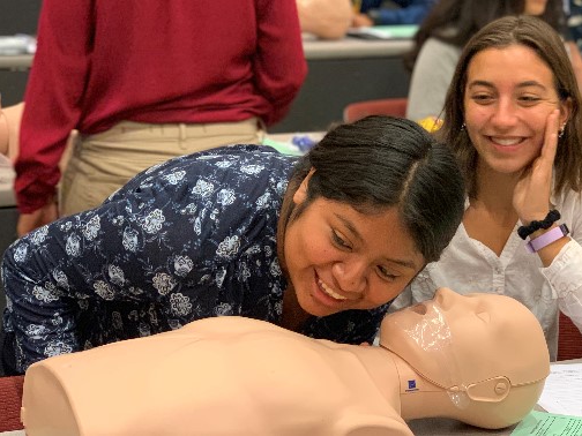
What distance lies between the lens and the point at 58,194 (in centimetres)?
262

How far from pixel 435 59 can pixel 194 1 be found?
44.0 inches

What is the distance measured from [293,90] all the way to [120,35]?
1.51ft

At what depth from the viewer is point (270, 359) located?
1286 millimetres

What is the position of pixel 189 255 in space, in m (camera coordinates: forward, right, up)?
(1.64, -0.14, -0.05)

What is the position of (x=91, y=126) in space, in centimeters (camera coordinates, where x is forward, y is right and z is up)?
(249, -43, 20)

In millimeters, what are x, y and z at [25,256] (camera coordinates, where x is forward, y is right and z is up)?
(1692, -387, -56)

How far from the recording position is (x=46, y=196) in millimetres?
2526

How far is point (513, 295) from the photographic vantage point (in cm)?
206

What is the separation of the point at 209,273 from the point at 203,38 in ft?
2.86

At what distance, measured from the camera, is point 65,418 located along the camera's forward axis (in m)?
1.21

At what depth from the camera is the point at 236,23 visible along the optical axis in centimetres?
245

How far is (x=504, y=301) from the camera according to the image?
58.2 inches

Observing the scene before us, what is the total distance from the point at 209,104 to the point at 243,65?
129mm

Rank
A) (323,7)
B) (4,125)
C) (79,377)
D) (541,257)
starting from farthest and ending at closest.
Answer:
(323,7)
(4,125)
(541,257)
(79,377)

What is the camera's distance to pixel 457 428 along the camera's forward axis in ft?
5.04

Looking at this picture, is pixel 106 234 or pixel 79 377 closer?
pixel 79 377

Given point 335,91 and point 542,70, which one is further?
point 335,91

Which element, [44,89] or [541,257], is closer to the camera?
[541,257]

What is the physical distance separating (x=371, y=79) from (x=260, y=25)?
5.92ft

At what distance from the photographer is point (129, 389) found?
122cm

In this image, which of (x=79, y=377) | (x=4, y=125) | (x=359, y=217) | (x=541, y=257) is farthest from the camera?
(x=4, y=125)

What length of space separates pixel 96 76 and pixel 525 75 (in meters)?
0.95
